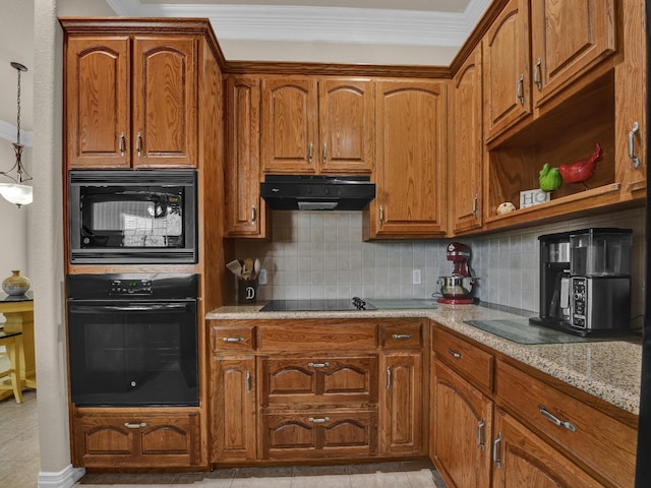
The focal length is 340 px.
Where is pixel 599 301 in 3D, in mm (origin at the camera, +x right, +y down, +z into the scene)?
(1009, 212, 1252)

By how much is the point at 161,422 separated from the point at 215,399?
31 cm

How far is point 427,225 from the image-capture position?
2365 mm

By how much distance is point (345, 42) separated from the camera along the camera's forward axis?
2691 millimetres

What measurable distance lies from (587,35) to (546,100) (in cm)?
27

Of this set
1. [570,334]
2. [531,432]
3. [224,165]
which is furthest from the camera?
[224,165]

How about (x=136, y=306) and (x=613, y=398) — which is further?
(x=136, y=306)

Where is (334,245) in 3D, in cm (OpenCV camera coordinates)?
(7, 1, 267)

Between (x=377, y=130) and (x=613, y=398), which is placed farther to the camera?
(x=377, y=130)

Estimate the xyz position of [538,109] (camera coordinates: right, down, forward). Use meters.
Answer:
(0.90, -0.57, 1.44)

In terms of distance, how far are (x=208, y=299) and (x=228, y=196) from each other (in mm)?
715

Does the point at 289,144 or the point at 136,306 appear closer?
the point at 136,306

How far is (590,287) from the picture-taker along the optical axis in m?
1.26

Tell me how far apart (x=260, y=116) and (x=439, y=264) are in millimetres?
1750

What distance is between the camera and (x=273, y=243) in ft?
8.66

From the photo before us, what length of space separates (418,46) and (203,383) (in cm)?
289

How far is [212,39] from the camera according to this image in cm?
201

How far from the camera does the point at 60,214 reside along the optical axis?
73.9 inches

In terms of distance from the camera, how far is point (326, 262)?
266 cm

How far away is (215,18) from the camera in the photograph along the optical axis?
8.50ft

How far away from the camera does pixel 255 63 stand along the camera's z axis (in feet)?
7.45

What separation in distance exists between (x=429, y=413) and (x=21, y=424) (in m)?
2.97

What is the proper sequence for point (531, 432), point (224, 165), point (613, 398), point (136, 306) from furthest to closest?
point (224, 165) → point (136, 306) → point (531, 432) → point (613, 398)
